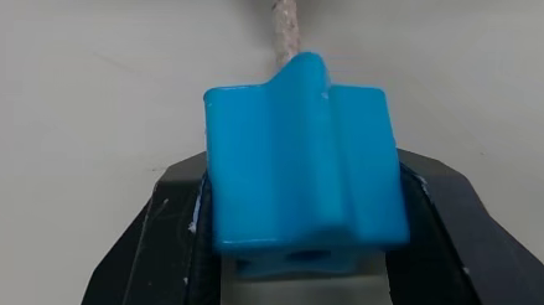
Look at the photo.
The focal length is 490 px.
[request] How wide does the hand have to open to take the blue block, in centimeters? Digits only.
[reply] 3.1
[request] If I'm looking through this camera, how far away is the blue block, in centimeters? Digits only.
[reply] 7.2
